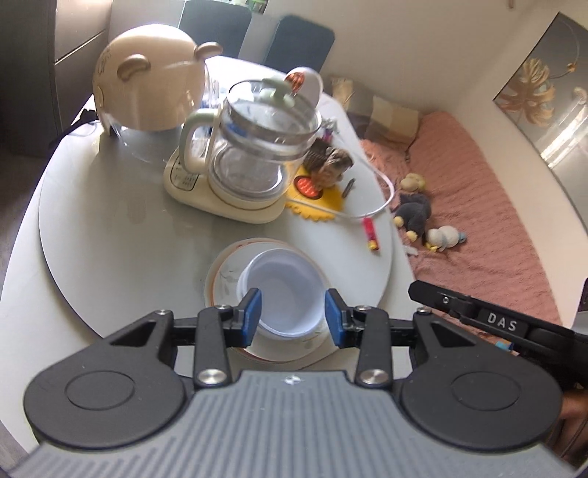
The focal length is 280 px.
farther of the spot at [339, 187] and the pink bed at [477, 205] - the pink bed at [477, 205]
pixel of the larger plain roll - not in this picture
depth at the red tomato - red tomato not found
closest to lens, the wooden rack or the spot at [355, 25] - no wooden rack visible
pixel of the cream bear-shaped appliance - [146, 96]
